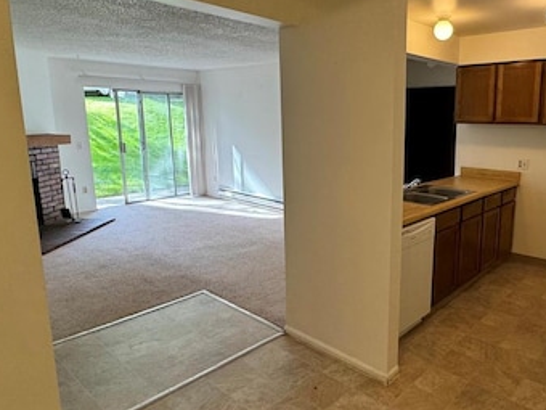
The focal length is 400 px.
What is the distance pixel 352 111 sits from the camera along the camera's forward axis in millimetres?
2207

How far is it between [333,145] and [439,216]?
1.08 metres

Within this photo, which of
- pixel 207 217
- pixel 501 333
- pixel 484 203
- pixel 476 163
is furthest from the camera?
pixel 207 217

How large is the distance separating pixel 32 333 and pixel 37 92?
222 inches

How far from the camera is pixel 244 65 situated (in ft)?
23.2

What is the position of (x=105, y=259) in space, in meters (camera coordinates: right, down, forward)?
(-1.74, 0.58, 4.96)

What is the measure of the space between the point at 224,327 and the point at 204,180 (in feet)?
18.6

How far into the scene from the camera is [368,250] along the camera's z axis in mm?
2283

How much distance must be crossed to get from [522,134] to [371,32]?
8.74 ft

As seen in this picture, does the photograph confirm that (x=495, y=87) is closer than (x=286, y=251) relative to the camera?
No

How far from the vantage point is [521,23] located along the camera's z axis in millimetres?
3187

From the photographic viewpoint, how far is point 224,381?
255 cm

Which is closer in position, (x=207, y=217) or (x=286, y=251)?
(x=286, y=251)

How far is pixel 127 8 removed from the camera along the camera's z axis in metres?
3.39

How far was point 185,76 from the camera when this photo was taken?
26.4 ft

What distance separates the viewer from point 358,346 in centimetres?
247

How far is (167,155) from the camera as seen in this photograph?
8276 millimetres

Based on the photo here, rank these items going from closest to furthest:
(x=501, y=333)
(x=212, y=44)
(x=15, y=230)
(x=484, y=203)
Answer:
(x=15, y=230)
(x=501, y=333)
(x=484, y=203)
(x=212, y=44)

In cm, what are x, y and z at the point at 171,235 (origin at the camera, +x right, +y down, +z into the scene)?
(-125, 39, 578)

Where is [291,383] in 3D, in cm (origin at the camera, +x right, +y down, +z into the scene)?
(14, 104, 244)

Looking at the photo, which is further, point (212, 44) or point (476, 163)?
point (212, 44)

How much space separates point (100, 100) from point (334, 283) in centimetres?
617

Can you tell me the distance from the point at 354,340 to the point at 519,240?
8.58 ft
